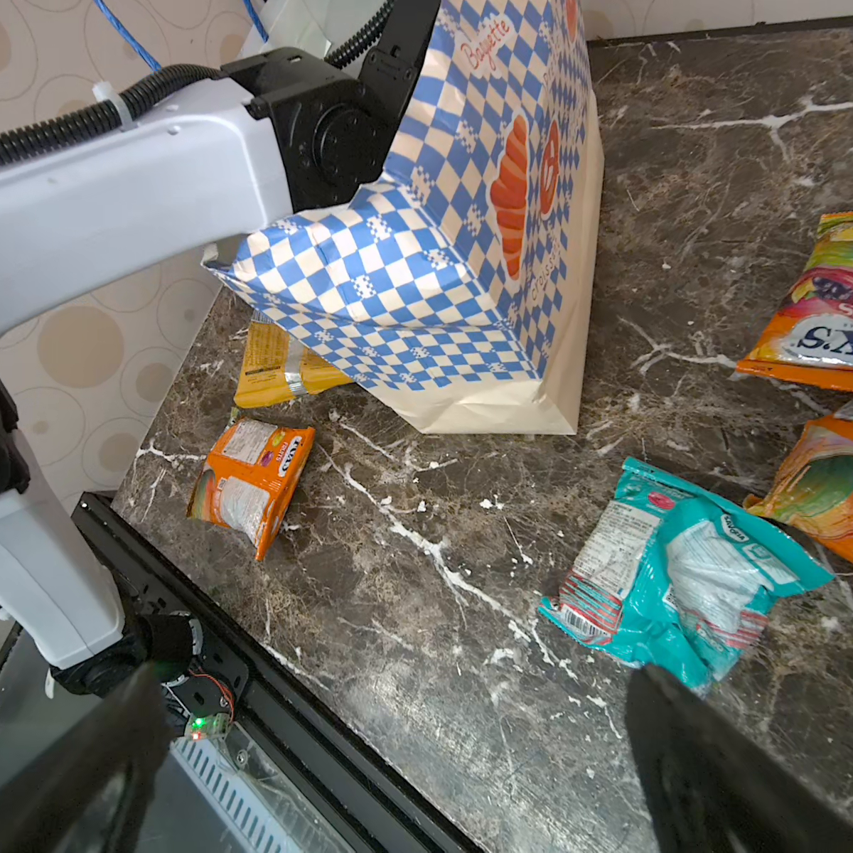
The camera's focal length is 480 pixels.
So is the checkered paper bag at pixel (421, 282) left of the fingers, or right of them?
1. right 2. left
Answer:
1. right
So is the slippery teal packet at pixel (706, 581) left of the fingers, or right of them?
1. right 2. left
Answer:
1. right
So is the orange packet at pixel (251, 472) left of the fingers, or right of them?
1. right 2. left
Answer:
2. left
what's the forward distance to the checkered paper bag at pixel (421, 282) from the fingertips along the gripper's axis
1. 18.3 cm 2. 12.1 cm 3. 27.6 cm
Answer:
1. 18.3 cm
How far do you have to raise or lower the gripper, in its own frame, to point straight at the checkered paper bag at pixel (421, 282)?
1. down by 3.9 cm 2. up by 3.9 cm
Answer:
2. up by 3.9 cm
How far ahead of your fingertips is the slippery teal packet at pixel (706, 581), counting only the way the gripper faces?
1. 8.6 cm 2. 17.4 cm
Answer:
2. 17.4 cm
Going 23 cm along the direction the fingers point: short of the orange packet at pixel (251, 472) still?
1. No 2. Yes
Answer:
2. Yes
